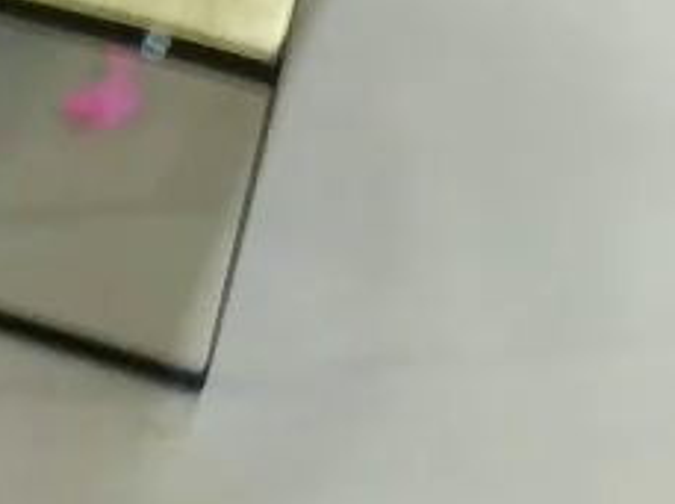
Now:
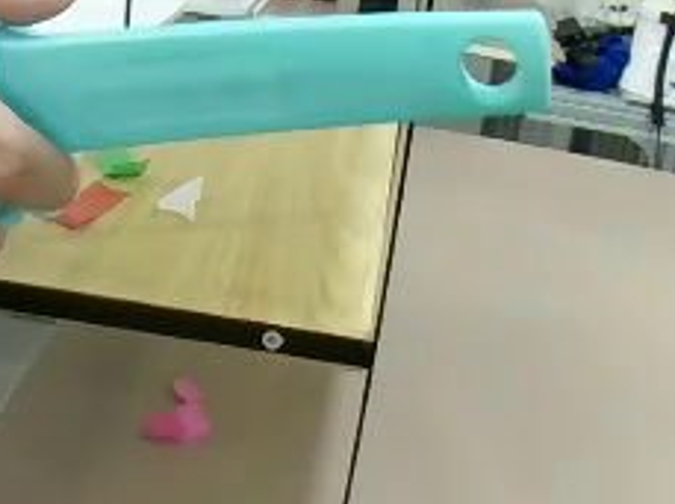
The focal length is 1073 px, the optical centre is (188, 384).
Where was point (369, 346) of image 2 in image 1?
[274, 61]
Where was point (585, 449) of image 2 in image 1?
[564, 186]
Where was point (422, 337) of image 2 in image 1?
[402, 28]
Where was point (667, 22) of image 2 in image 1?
out of view
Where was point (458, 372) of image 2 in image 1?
[435, 74]
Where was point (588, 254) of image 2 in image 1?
out of view
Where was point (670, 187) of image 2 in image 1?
out of view
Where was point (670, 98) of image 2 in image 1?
out of view
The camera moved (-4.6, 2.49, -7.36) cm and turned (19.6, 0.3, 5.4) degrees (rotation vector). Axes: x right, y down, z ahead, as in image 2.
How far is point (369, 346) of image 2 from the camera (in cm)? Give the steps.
Match in image 1: (274, 61)
Lens distortion: too large to triangulate
Depth ≈ 39.2 cm
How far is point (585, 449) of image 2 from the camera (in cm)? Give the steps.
Match in image 1: (564, 186)
Lens distortion: too large to triangulate
Depth ≈ 62.7 cm
